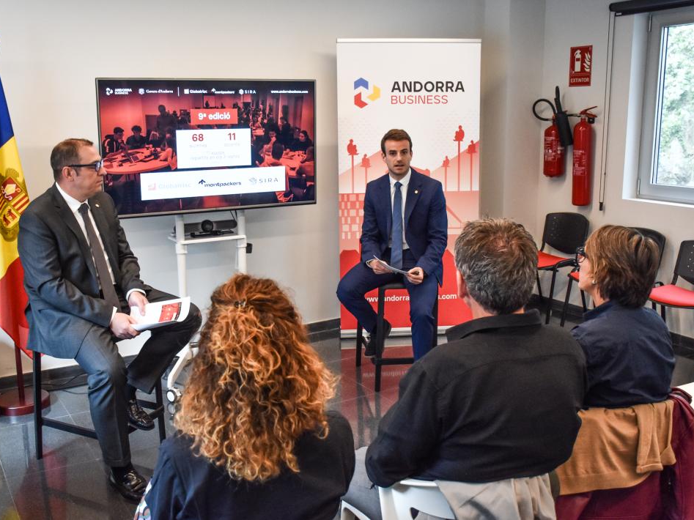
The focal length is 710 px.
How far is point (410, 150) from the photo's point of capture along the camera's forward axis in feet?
14.0

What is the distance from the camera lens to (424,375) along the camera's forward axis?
168 centimetres

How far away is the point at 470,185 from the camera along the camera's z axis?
5.02 meters

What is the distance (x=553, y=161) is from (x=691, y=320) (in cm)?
152

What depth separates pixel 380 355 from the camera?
414cm

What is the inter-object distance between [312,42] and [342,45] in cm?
29

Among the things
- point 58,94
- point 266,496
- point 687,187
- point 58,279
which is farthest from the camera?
point 687,187

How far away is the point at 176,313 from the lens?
3256mm

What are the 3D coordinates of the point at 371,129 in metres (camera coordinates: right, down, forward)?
(0.17, -0.89, 4.80)

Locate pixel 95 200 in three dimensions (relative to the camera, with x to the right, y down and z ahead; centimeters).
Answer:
(-124, -29, 346)

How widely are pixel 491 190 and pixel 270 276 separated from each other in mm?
1960

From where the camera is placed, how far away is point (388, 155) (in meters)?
4.22

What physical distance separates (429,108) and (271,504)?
12.5ft

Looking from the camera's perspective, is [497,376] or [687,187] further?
[687,187]

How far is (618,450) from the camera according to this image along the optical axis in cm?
197

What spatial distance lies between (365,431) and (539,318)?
198cm

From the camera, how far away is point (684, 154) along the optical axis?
4871mm

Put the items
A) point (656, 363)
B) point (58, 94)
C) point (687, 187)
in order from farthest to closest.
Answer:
point (687, 187), point (58, 94), point (656, 363)

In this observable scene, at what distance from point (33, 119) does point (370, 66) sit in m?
2.14

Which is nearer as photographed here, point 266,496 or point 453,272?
point 266,496

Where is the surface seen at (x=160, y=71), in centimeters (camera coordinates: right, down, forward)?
(-115, -116, 434)

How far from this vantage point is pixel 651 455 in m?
1.97

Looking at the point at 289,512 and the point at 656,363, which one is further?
the point at 656,363
